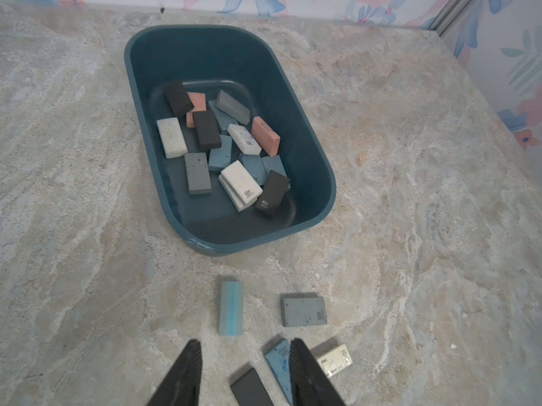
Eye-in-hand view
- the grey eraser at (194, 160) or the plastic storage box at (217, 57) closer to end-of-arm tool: grey eraser
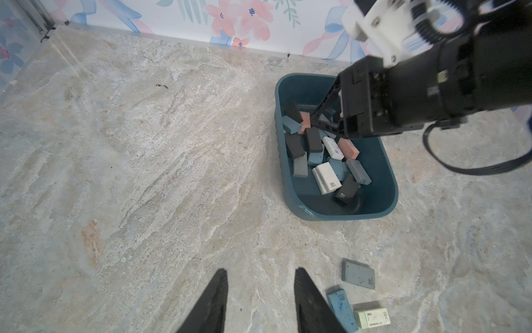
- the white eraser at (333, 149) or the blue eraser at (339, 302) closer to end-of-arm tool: blue eraser
